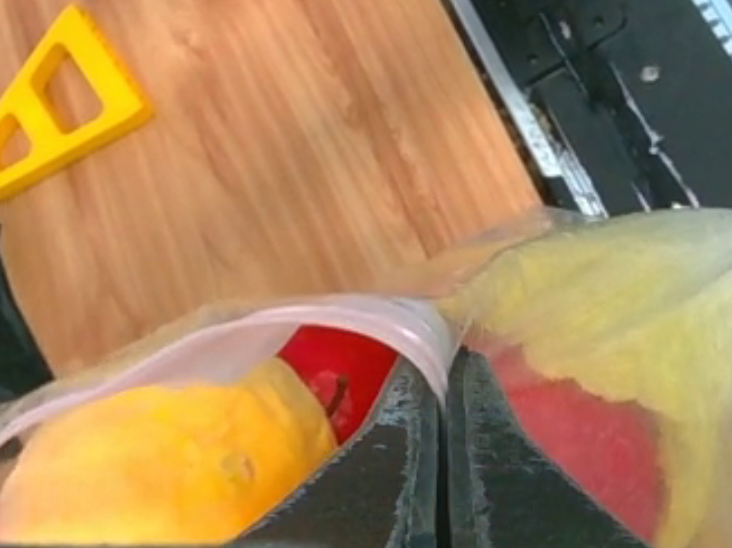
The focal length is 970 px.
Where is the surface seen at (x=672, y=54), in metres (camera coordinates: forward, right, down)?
(0.498, 0.163, -0.116)

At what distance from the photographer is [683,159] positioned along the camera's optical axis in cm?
48.7

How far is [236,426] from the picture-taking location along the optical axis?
173 mm

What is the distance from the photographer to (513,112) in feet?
1.739

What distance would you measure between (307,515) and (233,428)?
9.0 cm

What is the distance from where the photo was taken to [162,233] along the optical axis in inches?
23.52

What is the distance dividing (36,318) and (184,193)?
4.85 inches

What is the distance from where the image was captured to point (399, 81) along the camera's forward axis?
1.831 feet

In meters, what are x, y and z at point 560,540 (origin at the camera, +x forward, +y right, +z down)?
(0.077, 0.016, 0.021)

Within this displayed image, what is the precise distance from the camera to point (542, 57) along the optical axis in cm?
52.1

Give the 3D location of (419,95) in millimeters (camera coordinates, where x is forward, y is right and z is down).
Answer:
(552, 32, -103)

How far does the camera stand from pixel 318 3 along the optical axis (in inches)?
23.08

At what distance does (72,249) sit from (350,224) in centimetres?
18.5

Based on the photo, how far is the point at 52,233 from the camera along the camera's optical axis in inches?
24.68

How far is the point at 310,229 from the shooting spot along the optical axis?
562 mm
